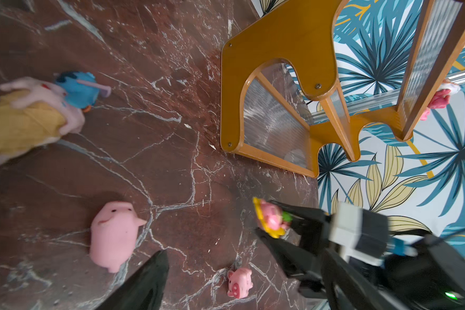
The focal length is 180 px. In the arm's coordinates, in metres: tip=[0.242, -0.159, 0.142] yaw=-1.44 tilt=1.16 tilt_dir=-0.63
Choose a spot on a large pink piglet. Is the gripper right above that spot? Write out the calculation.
Large pink piglet: pixel (112, 234)
Spot straight below the gripper: (137, 238)
Gap right in the image ≈ -0.020 m
Gap up in the image ≈ 0.006 m
Image right, in the arm's axes = (cos(yaw), sin(yaw)) = (cos(-1.44), sin(-1.44)) = (0.130, -0.991)
Image up, in the arm's axes = (-sin(yaw), cos(yaw)) = (0.991, 0.130)
Move = gap right · image right + gap up · image up = -0.020 · (0.130, -0.991) + 0.006 · (0.991, 0.130) = (0.003, 0.021) m
Target = tip + move = (0.242, -0.159) + (0.003, 0.021) = (0.245, -0.138) m
Distance to move = √(0.003² + 0.021²) = 0.021 m
Lined up (within 0.02 m)? 0.021 ≥ 0.02, so no
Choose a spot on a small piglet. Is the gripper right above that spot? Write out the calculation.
Small piglet: pixel (239, 283)
Spot straight below the gripper: (137, 238)
Gap right in the image ≈ 0.141 m
Gap up in the image ≈ -0.070 m
Image right, in the arm's axes = (cos(yaw), sin(yaw)) = (cos(-1.44), sin(-1.44)) = (0.130, -0.991)
Image up, in the arm's axes = (-sin(yaw), cos(yaw)) = (0.991, 0.130)
Move = gap right · image right + gap up · image up = 0.141 · (0.130, -0.991) + (-0.070) · (0.991, 0.130) = (-0.051, -0.149) m
Target = tip + move = (0.242, -0.159) + (-0.051, -0.149) = (0.191, -0.308) m
Distance to move = √((-0.051)² + (-0.149)²) = 0.157 m
Lined up (within 0.02 m)? 0.157 ≥ 0.02, so no
